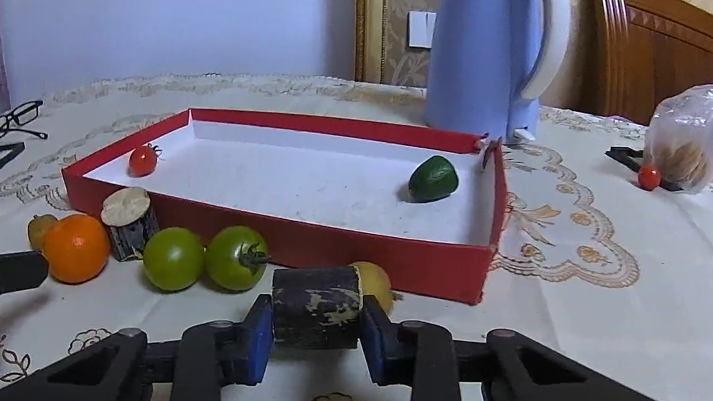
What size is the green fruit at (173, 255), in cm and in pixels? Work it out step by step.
True size ≈ 3.4 cm
Opposite edges: (173, 227), (173, 291)
Apparent size = 291 - 227 = 64 px
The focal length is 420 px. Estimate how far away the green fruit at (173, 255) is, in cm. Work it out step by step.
Depth = focal length · true size / apparent size = 420 · 3.4 / 64 = 22.3 cm
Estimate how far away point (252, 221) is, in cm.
22.4
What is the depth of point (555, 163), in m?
0.391
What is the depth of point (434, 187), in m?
0.301
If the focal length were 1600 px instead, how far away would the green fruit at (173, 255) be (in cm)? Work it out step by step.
Depth = focal length · true size / apparent size = 1600 · 3.4 / 64 = 85.0 cm
